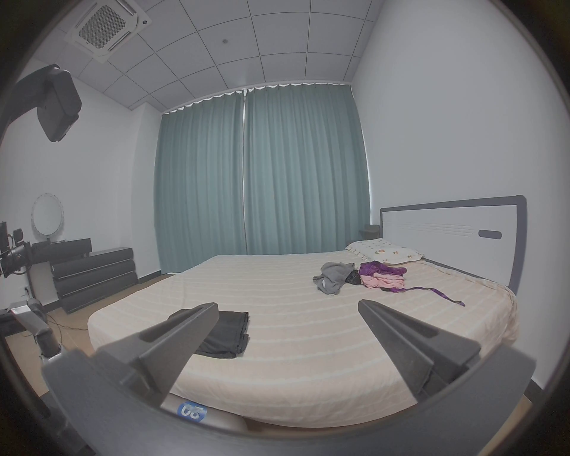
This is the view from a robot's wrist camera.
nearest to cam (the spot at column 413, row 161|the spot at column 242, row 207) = The spot at column 413, row 161
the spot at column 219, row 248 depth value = 2.03 meters
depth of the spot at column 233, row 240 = 2.00 meters
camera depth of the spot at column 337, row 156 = 1.86 meters
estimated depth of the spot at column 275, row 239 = 1.98 meters
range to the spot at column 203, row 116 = 1.92 meters
